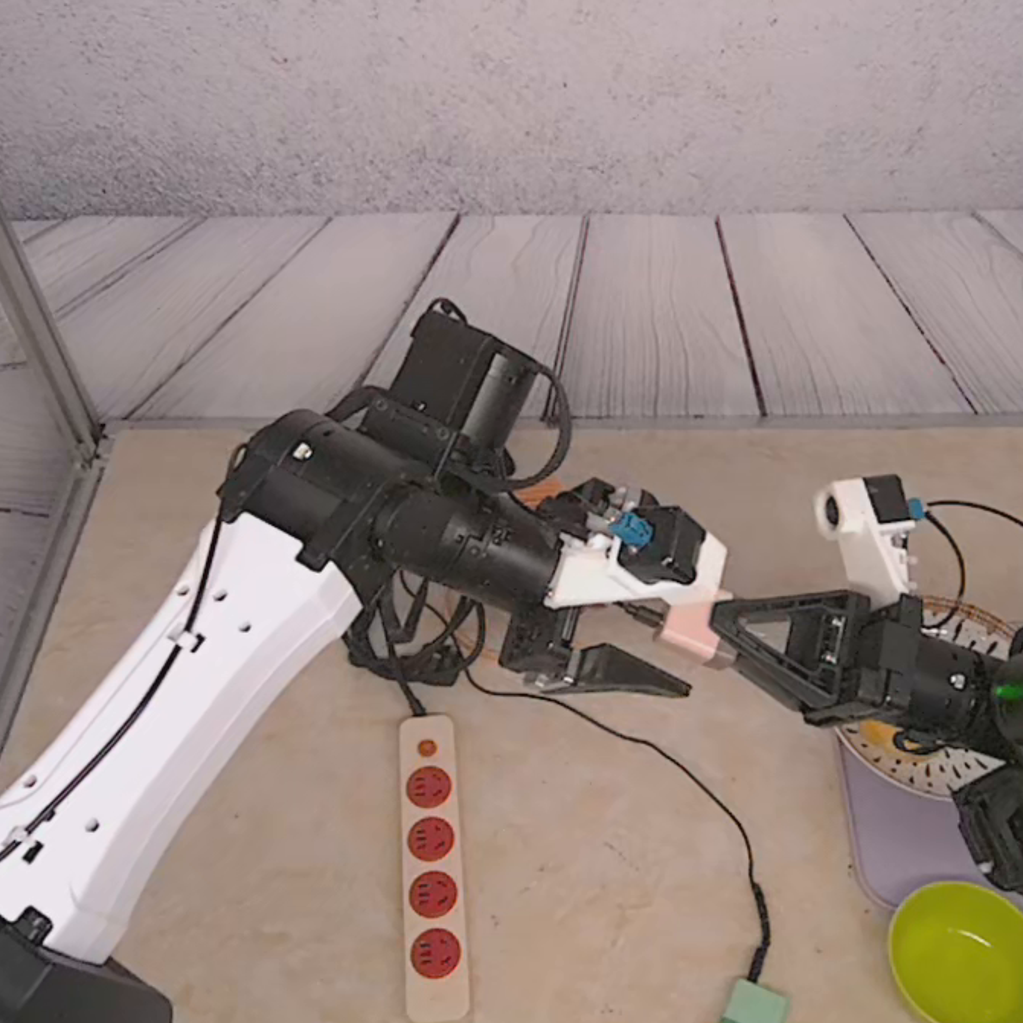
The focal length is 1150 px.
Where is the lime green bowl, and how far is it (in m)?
(973, 965), 0.866 m
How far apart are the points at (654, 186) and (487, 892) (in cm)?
63.1
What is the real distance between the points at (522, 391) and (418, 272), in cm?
57.8
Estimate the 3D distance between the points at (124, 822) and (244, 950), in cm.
50.2
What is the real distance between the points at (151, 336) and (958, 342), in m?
0.83
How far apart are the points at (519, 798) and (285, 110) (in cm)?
62.4
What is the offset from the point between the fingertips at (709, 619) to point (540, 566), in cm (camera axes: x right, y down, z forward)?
-9.3, -3.2, -5.2
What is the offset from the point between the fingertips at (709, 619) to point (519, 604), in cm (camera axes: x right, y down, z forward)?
-10.4, -1.2, -4.6
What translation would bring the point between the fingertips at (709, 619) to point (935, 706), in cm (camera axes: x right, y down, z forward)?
12.6, 4.8, 0.0
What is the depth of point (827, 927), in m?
0.88
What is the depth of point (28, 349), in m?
1.16
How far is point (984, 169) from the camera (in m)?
1.04
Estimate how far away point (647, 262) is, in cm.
112.1
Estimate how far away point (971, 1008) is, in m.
0.83
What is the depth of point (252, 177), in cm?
105.0
